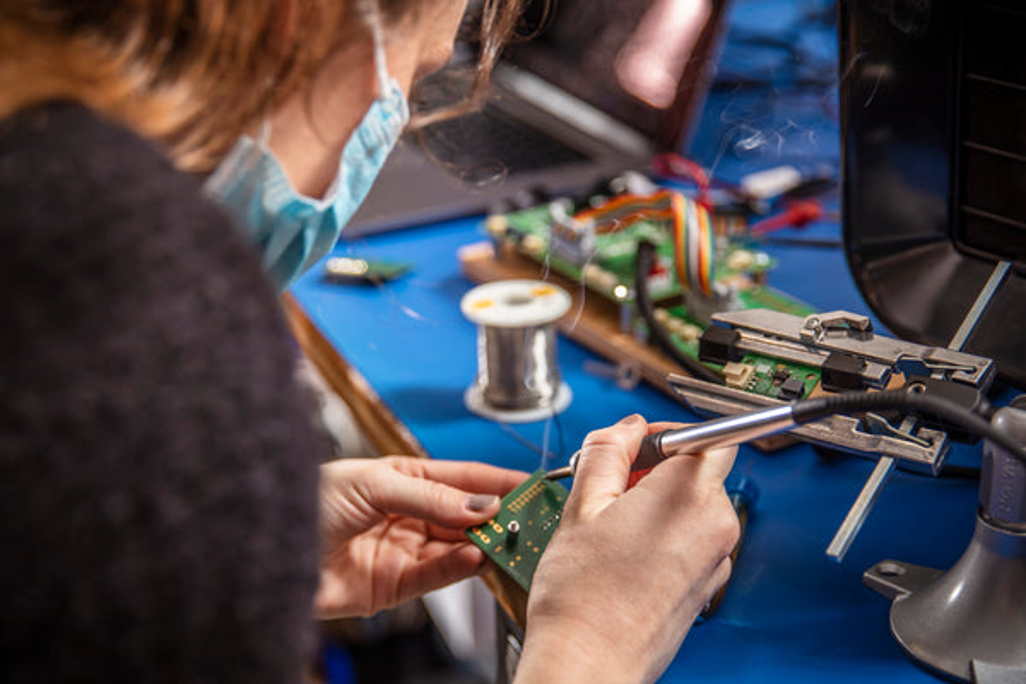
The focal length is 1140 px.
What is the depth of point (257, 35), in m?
0.534
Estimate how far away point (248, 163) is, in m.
0.595
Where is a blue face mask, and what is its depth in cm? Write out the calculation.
Location: (296, 212)
Endpoints: (252, 236), (406, 100)
Size in the image = sqrt((406 - 252)**2 + (236 - 100)**2) = 205 px
Real size ~ 11.4 cm
Depth = focal length * real size / size in the image = 1140 * 11.4 / 205 = 63.4 cm
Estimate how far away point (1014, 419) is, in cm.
58.4
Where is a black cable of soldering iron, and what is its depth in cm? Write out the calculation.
Location: (907, 407)
Endpoints: (796, 402), (1025, 447)
Size in the image = sqrt((1025 - 796)**2 + (447 - 402)**2) = 233 px
Real size ~ 11.1 cm
Depth = focal length * real size / size in the image = 1140 * 11.1 / 233 = 54.3 cm
